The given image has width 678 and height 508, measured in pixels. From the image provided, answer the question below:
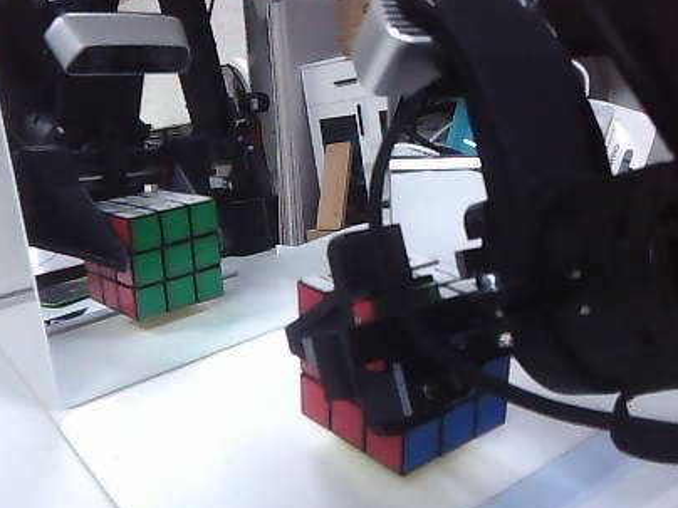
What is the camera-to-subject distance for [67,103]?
378 mm

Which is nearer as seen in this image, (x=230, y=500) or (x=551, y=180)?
(x=551, y=180)

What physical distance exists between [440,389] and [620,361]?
0.06m

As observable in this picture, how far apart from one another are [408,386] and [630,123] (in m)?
0.52

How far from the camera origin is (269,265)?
45.3cm

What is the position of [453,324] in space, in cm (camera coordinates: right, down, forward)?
(3.2, 2.0, 21.6)

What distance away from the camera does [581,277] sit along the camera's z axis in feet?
0.65

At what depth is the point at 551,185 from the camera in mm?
213

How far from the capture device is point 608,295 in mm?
191

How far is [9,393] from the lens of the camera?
317 millimetres

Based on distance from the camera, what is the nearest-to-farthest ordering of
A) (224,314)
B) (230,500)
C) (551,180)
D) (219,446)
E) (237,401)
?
(551,180) → (230,500) → (219,446) → (237,401) → (224,314)

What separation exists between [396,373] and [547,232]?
2.21 inches

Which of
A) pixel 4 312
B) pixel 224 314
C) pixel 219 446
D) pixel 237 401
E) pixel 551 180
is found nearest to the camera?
pixel 551 180

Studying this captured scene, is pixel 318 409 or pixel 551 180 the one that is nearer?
pixel 551 180

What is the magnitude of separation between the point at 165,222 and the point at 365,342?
0.20 metres

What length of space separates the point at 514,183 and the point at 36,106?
0.27 m

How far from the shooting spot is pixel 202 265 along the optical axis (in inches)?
15.84

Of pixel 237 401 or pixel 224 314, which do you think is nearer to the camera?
pixel 237 401

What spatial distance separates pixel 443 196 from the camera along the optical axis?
0.57 m

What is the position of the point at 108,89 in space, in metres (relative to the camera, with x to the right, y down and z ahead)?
(-0.120, -0.085, 0.392)

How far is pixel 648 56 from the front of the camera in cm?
13.8

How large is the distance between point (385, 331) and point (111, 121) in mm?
245

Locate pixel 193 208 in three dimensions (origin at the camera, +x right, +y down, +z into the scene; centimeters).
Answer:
(-7.5, -2.4, 39.2)
